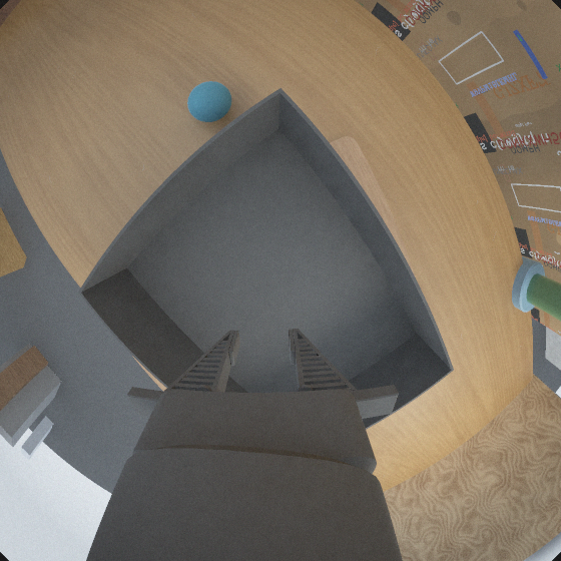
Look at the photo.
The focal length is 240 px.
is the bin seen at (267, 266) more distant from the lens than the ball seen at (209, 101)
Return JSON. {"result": true}
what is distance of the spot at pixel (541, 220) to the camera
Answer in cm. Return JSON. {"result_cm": 28.9}
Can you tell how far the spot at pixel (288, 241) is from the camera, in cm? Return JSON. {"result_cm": 24.2}
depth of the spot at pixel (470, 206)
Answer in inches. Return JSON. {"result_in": 9.2}
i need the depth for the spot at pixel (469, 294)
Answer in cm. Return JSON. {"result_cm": 27.1}
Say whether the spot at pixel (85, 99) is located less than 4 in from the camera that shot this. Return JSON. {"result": false}
